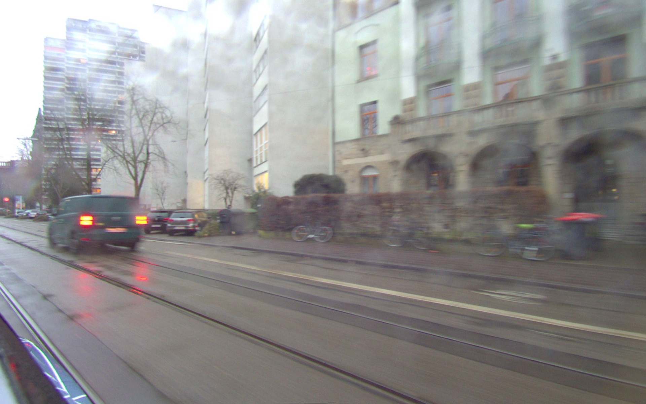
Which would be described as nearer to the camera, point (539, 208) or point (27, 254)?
point (539, 208)

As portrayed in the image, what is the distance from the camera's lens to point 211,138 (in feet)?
101

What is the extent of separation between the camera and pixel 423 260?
34.8 feet

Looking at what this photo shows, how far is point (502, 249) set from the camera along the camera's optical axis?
9135 mm

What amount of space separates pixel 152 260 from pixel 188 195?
26665 mm

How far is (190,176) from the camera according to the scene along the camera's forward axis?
35.2m

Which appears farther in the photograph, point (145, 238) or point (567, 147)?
point (567, 147)

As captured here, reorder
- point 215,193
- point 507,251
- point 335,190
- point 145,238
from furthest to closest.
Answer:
point 215,193 → point 335,190 → point 145,238 → point 507,251

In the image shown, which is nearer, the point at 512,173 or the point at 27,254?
the point at 27,254

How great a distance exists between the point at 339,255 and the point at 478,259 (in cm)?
396

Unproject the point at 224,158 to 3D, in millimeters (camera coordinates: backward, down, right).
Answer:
(-31296, -3871, -8736)

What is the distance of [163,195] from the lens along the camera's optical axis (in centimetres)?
4098

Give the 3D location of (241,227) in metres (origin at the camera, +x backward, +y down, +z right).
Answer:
(-18.79, 1.45, -4.31)

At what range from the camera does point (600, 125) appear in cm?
1095

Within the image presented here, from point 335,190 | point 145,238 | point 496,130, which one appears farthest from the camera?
point 335,190

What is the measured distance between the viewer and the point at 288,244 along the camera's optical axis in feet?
44.5

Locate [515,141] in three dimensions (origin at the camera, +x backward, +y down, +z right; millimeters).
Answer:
(-12717, -2165, 7496)

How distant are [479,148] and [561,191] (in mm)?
3159

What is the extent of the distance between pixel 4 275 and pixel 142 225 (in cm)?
363

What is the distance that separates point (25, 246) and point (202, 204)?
21917mm

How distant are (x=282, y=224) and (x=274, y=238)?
749mm

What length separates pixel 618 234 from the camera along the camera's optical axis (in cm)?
1207

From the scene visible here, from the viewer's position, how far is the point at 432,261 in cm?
1047
